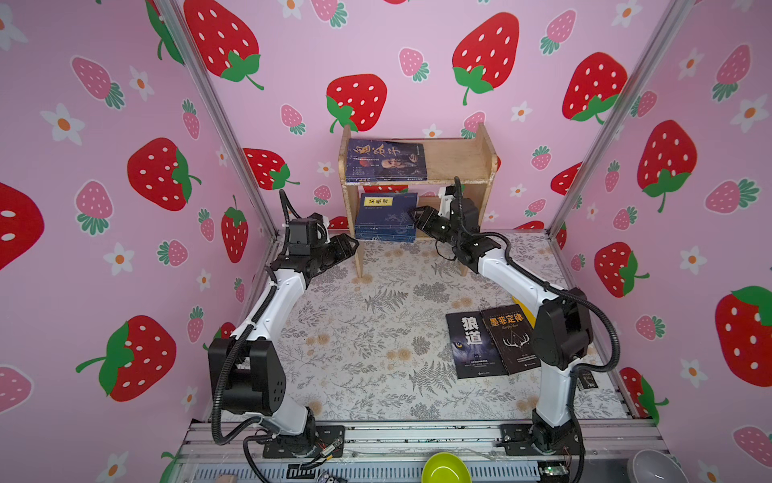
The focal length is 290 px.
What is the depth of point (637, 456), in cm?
67.9
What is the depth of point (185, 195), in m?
0.78
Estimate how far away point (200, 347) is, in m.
0.83
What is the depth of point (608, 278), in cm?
95.3
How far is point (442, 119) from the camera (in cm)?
93.4
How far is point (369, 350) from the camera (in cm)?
91.6
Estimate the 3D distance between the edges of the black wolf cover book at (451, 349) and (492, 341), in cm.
13.4
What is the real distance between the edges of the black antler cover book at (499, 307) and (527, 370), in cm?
20.0
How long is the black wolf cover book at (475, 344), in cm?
20.5
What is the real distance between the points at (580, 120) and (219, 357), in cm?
114.2
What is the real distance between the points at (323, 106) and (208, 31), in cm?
31.6
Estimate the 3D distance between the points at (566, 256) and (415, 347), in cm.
75.7
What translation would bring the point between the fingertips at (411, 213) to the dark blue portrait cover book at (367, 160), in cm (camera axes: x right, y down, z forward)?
-12.0, -13.0, -7.7
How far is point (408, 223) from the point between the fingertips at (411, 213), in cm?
3.3
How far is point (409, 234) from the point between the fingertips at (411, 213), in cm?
6.7
